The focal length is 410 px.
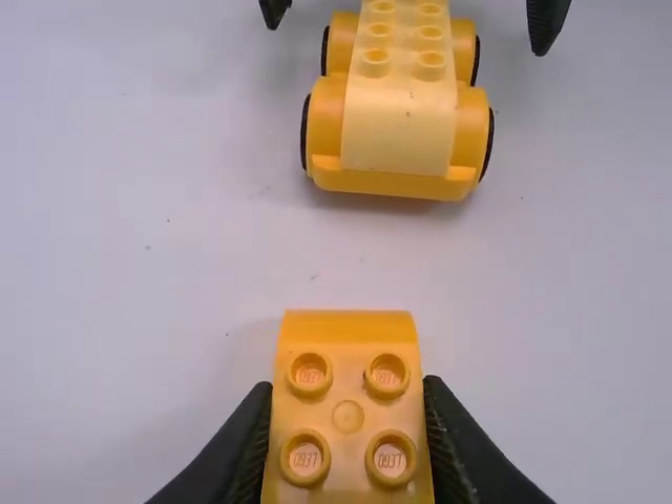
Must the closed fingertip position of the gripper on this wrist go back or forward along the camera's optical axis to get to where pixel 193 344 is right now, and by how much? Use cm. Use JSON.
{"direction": "forward", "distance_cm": 1.8}

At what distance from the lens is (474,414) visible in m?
0.104

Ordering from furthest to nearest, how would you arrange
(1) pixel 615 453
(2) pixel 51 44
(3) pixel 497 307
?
(2) pixel 51 44
(3) pixel 497 307
(1) pixel 615 453

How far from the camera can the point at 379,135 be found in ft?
0.388

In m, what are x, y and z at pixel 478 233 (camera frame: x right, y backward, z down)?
(0.044, -0.137, -0.007)

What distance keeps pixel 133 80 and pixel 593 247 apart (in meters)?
0.201

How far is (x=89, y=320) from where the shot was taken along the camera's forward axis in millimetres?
116

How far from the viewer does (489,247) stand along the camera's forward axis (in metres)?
0.134

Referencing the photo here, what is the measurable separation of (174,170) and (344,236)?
70 millimetres

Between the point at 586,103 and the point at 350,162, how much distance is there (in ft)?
0.416

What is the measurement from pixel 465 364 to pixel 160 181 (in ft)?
0.398

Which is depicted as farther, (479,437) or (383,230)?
(383,230)

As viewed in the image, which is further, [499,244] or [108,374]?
[499,244]

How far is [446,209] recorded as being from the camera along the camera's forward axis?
0.469 ft

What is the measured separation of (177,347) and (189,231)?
4.1 cm

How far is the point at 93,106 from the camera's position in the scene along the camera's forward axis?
174 mm

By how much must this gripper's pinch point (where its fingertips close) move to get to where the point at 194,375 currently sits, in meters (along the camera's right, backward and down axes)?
(-0.040, -0.013, -0.003)

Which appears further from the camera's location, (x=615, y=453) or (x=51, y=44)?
(x=51, y=44)

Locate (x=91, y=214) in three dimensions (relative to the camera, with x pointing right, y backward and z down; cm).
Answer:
(-8.7, -13.9, -1.4)

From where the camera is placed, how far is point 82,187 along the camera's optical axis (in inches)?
5.76

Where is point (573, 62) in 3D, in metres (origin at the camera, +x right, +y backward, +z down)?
(0.113, -0.200, -0.095)

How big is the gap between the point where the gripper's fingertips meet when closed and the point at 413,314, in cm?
3.6

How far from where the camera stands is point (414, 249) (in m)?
0.133

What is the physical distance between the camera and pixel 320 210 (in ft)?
0.465

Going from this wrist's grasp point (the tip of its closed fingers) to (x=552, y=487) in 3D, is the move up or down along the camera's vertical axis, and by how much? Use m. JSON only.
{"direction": "down", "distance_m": 0.019}

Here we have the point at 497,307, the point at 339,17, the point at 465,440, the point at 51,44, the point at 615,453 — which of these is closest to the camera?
the point at 465,440

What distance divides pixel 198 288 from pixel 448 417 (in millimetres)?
83
